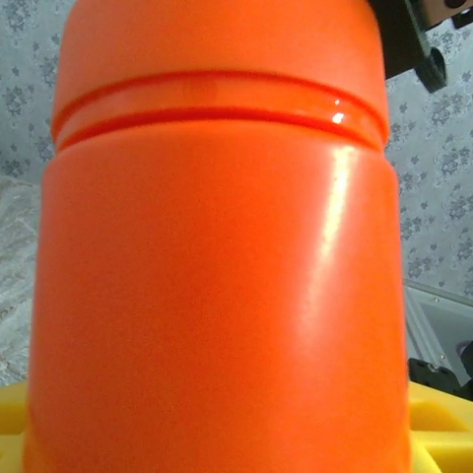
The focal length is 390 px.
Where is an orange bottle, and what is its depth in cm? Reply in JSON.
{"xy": [212, 276], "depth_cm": 4.6}
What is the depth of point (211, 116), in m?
0.049
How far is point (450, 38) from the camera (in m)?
0.494
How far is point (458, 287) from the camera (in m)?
0.710
